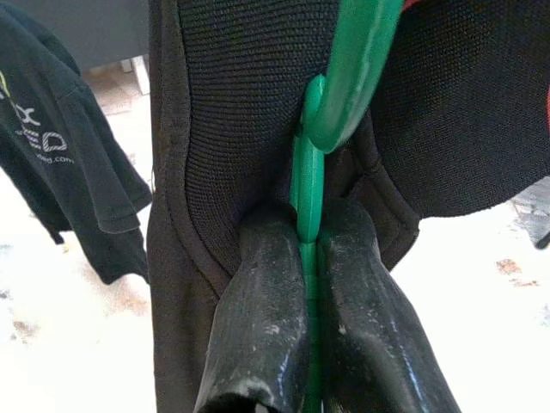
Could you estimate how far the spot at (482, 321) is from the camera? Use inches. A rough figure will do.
33in
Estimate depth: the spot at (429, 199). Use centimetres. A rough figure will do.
12cm
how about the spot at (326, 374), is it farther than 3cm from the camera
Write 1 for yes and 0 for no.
1
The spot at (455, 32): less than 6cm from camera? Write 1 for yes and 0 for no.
0
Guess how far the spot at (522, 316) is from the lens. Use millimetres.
856mm
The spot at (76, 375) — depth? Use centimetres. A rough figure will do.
75cm
